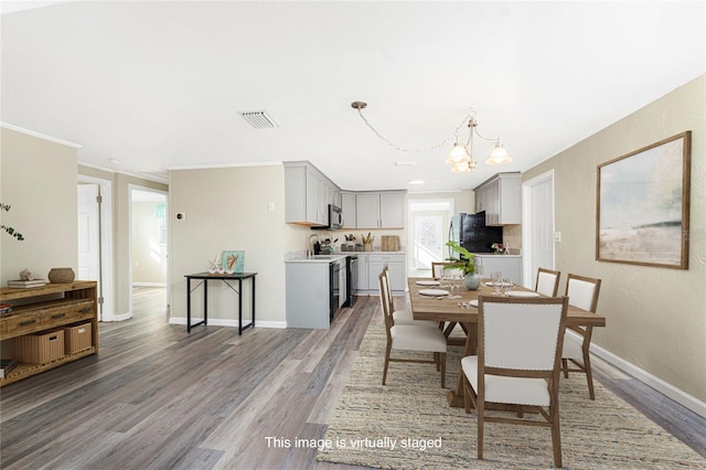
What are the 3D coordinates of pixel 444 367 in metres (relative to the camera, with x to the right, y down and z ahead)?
(0.72, 1.05, 2.36)

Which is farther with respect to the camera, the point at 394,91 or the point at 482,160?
the point at 482,160

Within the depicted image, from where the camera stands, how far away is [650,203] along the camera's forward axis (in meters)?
2.37

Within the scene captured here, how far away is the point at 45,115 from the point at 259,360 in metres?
2.88

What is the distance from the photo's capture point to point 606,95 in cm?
226

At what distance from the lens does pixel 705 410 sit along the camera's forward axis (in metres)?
1.96

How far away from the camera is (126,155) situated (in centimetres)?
376

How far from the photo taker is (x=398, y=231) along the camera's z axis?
6.86 meters

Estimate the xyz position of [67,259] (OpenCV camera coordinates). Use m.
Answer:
(-3.12, 0.27, 3.27)

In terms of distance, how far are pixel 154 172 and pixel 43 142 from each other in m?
1.78

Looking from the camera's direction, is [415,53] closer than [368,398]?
Yes

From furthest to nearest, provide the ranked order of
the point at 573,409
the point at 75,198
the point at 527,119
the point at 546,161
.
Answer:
the point at 546,161 > the point at 75,198 > the point at 527,119 > the point at 573,409

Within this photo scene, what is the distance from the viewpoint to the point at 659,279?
7.59ft

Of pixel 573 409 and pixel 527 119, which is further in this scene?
pixel 527 119

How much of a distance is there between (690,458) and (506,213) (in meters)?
3.75

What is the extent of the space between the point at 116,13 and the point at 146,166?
11.2 ft

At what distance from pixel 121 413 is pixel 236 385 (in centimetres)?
76

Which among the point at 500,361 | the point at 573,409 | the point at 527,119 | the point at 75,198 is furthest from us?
the point at 75,198

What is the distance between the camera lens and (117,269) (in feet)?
14.8

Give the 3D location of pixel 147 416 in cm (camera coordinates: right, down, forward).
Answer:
(-142, 125, 206)

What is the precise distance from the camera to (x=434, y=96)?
2205 millimetres

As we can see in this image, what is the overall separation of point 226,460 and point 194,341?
228cm

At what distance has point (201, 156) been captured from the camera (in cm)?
382
